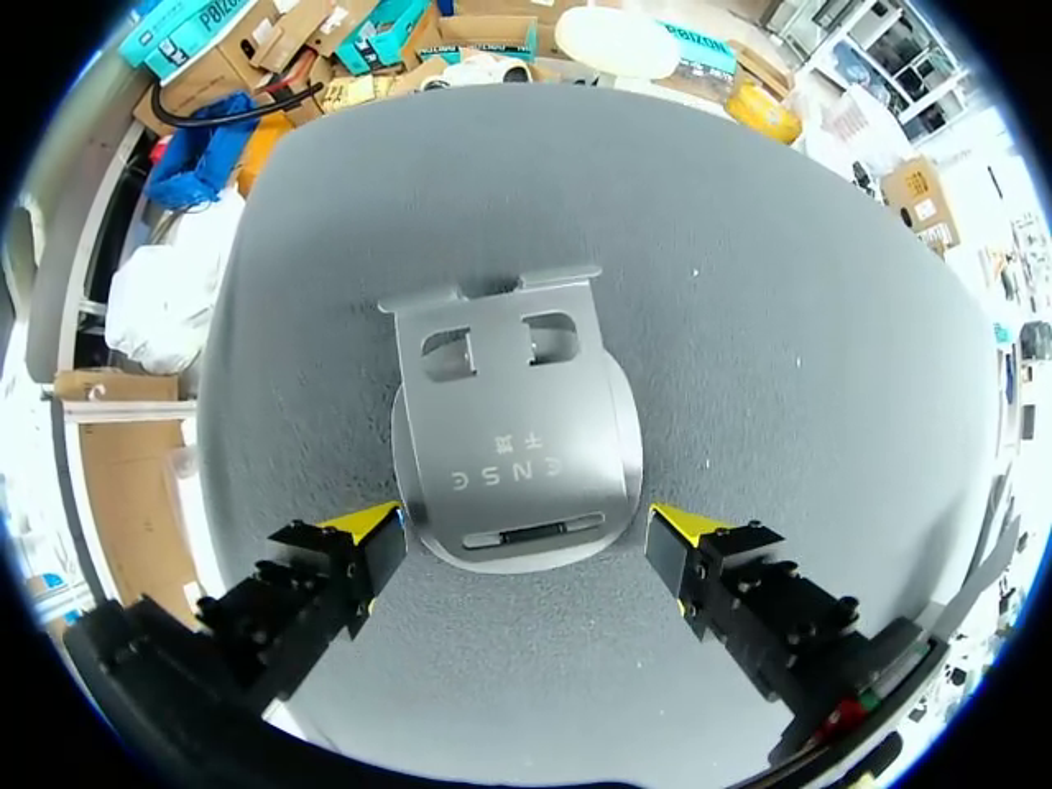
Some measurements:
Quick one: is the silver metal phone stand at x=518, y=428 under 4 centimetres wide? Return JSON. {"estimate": false}
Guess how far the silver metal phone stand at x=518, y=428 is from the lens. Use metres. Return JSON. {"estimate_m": 0.096}
